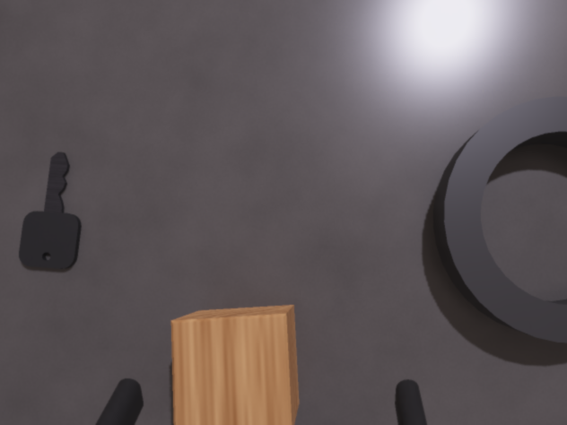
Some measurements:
(1) The key is how far from the camera? [centimetres] Just the number.
Solution: 24.2
(2) does the block fall within 5 centimeters of gripper tips
Solution: No.
(3) how do i move the hand so it points straight at the point at [81, 118], left/right and up/down
[centimetres] Just the number. Use signs: + is right and up.
Solution: (-10.9, +2.9)
(4) How far ahead of your fingertips is the point at [81, 118], counting only the way the gripper faces? [centimetres] Just the number.
Solution: 15.6
(5) How far the fingers are from the point at [304, 271]? [centimetres] Just the number.
Solution: 12.7
